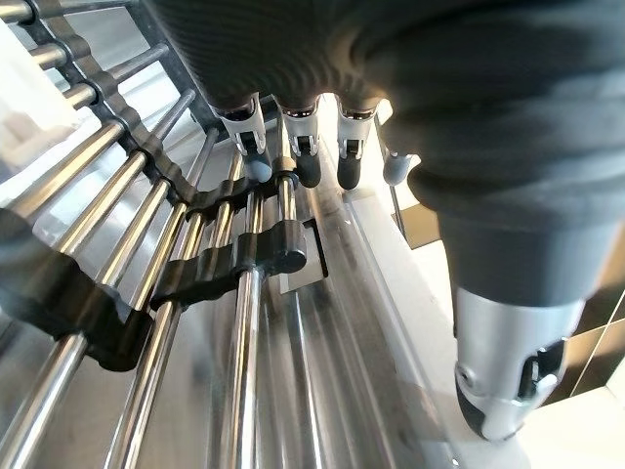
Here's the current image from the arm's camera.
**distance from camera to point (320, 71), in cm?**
About 7.5 centimeters.

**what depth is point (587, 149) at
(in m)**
About 0.047 meters.

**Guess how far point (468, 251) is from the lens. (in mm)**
About 65 millimeters.

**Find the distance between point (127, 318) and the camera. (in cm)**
About 15.3 centimeters.

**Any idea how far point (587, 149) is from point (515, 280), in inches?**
About 1.0 inches.

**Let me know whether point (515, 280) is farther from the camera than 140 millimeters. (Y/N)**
N.

